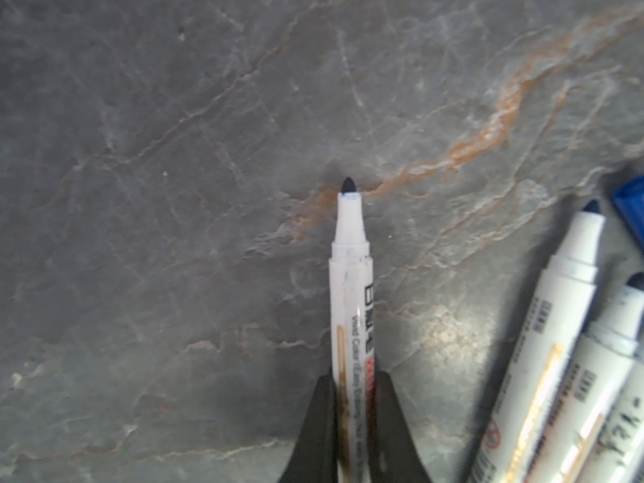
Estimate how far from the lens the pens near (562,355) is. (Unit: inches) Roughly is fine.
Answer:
roughly 3 inches
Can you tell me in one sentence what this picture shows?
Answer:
A dark gripper holds a white marker with a dark tip above a grey stone-like surface with rusty veins, with more white markers off to the right.
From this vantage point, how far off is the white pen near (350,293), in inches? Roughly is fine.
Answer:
roughly 3 inches
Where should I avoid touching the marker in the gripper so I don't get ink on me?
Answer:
The exposed dark tip.
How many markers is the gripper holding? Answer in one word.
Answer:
One
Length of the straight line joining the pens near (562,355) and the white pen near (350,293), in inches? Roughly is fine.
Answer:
roughly 3 inches
